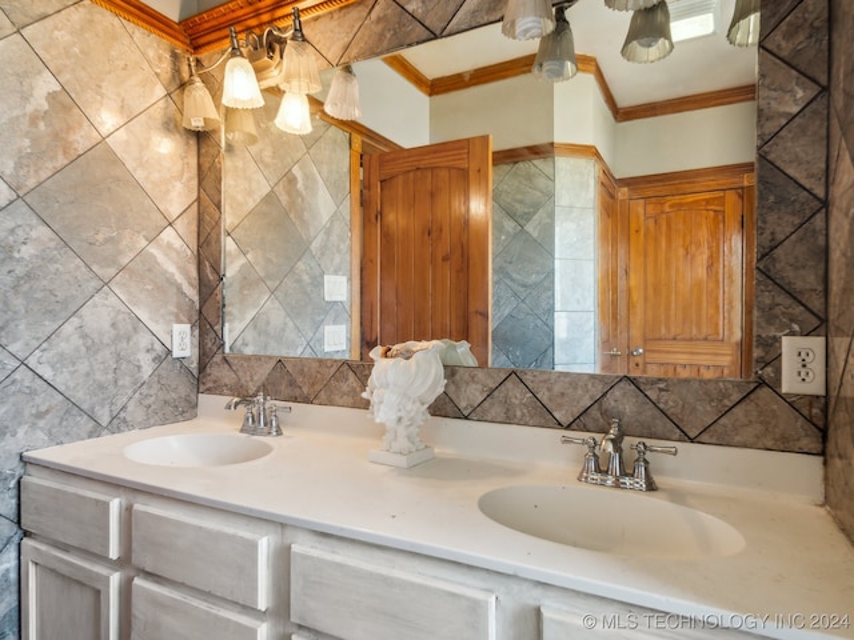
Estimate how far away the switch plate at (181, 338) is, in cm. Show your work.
Opposite edges: (181, 323), (181, 358)
Real span ≈ 12.1 cm
Span in the image = 358 - 323 = 35 px
Focal length ≈ 500 px
Depth = focal length × real span / span in the image = 500 × 12.1 / 35 = 172.9 cm
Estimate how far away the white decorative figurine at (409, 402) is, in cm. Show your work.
Opposite edges: (412, 340), (412, 466)
Real span ≈ 30.4 cm
Span in the image = 466 - 340 = 126 px
Depth = focal length × real span / span in the image = 500 × 30.4 / 126 = 120.6 cm
